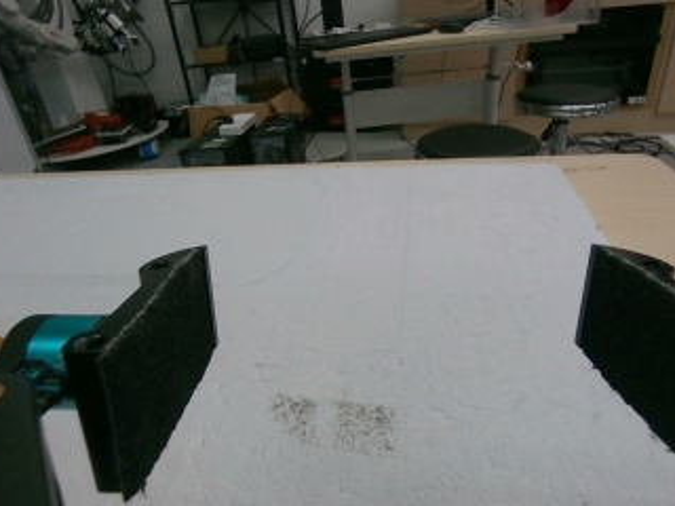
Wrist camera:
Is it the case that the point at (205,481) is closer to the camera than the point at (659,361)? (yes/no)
no

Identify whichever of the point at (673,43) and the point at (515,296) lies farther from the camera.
the point at (673,43)

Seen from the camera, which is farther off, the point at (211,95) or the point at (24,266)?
the point at (211,95)

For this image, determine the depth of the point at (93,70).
2849 millimeters

